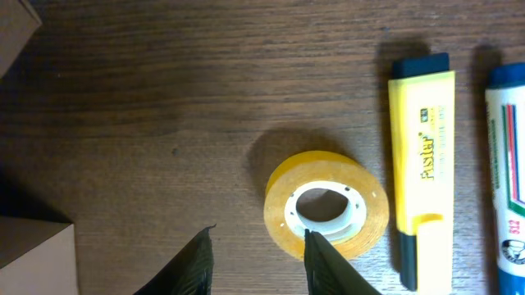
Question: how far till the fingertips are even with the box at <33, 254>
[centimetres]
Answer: 2.1 cm

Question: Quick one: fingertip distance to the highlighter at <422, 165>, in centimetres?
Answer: 8.3 cm

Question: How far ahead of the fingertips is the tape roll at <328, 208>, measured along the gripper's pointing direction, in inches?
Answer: 1.8 in

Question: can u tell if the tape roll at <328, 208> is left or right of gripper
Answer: right

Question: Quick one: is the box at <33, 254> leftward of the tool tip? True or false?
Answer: true

